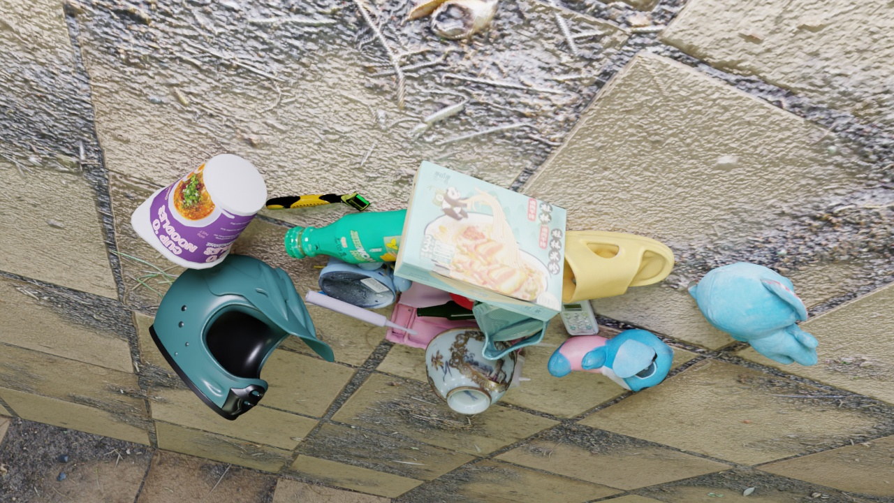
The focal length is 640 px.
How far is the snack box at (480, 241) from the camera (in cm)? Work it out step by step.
Edge pixels: (404, 217), (562, 267)
Real span parallel to the image plane ≈ 19.4 cm
Span in the image = √((562 − 404)² + (267 − 217)²) = 166 px
Depth = focal length × real span / span in the image = 640 × 19.4 / 166 = 74.8 cm
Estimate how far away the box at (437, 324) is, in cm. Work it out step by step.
Edge pixels: (394, 305), (478, 328)
Real span parallel to the image plane ≈ 14.5 cm
Span in the image = √((478 − 394)² + (328 − 305)²) = 87 px
Depth = focal length × real span / span in the image = 640 × 14.5 / 87 = 106.7 cm
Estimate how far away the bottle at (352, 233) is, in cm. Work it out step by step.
Edge pixels: (284, 241), (401, 234)
Real span parallel to the image plane ≈ 15.7 cm
Span in the image = √((401 − 284)² + (241 − 234)²) = 117 px
Depth = focal length × real span / span in the image = 640 × 15.7 / 117 = 85.9 cm
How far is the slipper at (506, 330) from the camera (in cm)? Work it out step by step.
Edge pixels: (476, 320), (548, 321)
Real span parallel to the image plane ≈ 10.2 cm
Span in the image = √((548 − 476)² + (321 − 320)²) = 72 px
Depth = focal length × real span / span in the image = 640 × 10.2 / 72 = 90.7 cm
